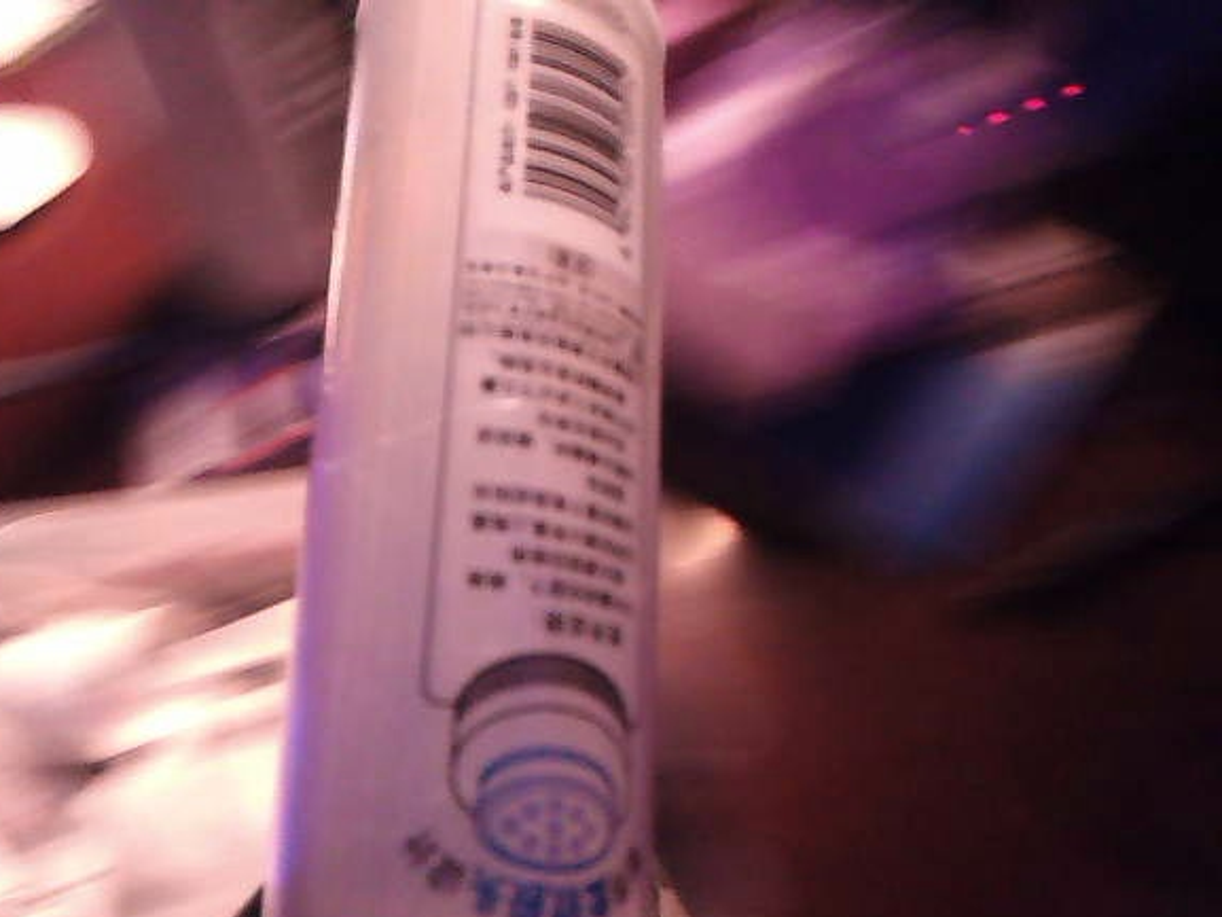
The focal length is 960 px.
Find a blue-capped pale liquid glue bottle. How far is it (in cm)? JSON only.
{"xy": [462, 873], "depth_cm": 7.7}
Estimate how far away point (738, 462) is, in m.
0.333
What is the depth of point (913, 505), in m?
0.318
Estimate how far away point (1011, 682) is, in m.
0.290
